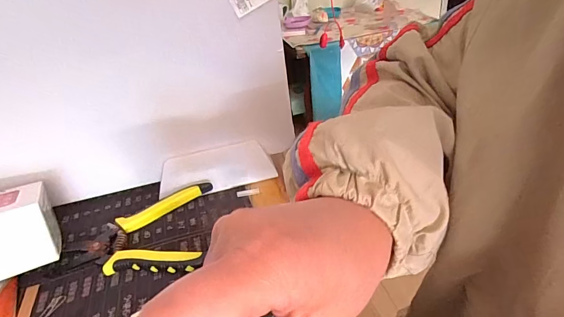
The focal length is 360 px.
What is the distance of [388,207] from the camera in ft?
0.624

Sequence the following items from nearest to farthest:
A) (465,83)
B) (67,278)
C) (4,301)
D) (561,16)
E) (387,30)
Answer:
(561,16), (465,83), (4,301), (67,278), (387,30)

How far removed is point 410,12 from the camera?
1.802 meters

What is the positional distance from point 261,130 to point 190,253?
169 mm

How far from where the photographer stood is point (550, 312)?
21.7cm

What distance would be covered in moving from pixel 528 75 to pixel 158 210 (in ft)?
1.114

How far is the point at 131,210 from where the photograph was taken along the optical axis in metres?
0.410

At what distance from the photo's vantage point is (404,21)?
170.6 centimetres

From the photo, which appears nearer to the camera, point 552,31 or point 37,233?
point 552,31

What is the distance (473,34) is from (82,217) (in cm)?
41.2

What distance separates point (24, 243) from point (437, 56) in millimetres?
365

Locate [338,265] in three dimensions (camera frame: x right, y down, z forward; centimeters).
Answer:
(2.3, 4.4, 14.6)

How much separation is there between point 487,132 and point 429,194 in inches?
2.61

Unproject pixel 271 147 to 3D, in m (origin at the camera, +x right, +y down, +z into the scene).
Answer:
(-0.013, -0.013, 0.437)

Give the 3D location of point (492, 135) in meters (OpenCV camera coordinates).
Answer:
(0.132, -0.014, 0.227)

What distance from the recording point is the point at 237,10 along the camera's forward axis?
34.7cm

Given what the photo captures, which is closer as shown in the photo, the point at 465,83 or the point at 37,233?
the point at 465,83

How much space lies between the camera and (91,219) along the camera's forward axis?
1.307ft

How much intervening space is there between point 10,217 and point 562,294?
1.280ft

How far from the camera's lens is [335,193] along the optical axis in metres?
0.191

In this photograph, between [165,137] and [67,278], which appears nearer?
[67,278]

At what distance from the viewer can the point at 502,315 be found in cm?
27.3

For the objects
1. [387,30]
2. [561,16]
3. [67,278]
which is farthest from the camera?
[387,30]
